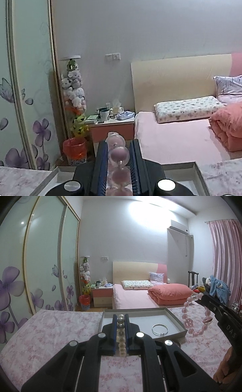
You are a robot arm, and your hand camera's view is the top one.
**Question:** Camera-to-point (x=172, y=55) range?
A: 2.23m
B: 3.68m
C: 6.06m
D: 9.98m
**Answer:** A

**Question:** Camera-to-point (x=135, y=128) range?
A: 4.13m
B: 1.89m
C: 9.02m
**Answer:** B

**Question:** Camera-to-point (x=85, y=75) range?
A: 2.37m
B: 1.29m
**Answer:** A

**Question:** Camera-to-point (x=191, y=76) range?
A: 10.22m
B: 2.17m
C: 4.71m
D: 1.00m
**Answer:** B

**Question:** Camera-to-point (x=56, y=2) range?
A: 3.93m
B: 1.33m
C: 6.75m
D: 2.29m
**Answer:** D

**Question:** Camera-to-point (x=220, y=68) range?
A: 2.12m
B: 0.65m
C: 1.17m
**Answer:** A

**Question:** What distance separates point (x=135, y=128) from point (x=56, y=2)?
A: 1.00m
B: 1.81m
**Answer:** B

